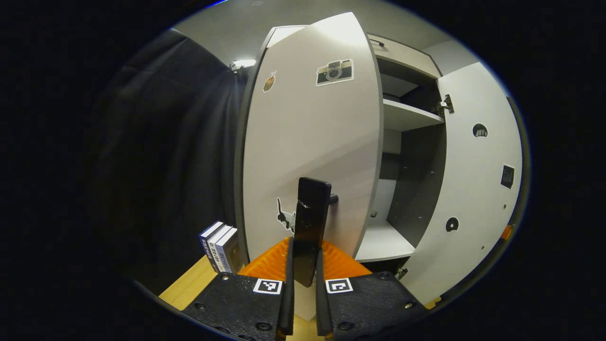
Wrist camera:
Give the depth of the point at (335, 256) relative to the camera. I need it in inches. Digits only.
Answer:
3.9
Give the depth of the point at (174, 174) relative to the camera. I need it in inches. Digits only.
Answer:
21.7
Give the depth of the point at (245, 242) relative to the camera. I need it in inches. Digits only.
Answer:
12.9
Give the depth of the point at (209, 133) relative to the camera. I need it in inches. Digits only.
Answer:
29.4
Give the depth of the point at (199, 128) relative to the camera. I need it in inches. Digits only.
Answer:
26.3
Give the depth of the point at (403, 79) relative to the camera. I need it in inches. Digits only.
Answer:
12.6
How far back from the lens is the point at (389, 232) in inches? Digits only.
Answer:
18.5
